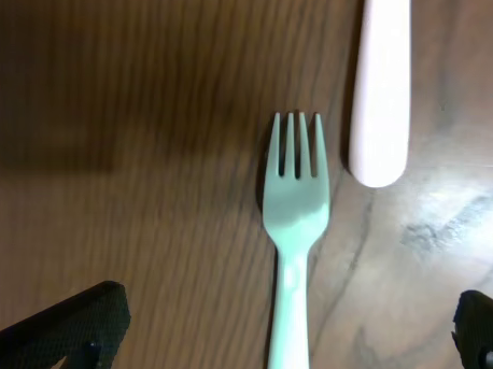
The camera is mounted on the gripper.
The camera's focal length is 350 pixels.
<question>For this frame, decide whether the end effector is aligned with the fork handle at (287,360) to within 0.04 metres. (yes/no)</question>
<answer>no</answer>
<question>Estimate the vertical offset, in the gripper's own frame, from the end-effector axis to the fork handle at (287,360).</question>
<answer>down 7.3 centimetres</answer>
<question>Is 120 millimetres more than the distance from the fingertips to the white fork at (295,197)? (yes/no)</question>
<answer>yes</answer>
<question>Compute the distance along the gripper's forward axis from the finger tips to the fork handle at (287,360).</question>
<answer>4.4 centimetres</answer>
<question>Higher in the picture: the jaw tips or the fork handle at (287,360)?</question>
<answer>the jaw tips</answer>
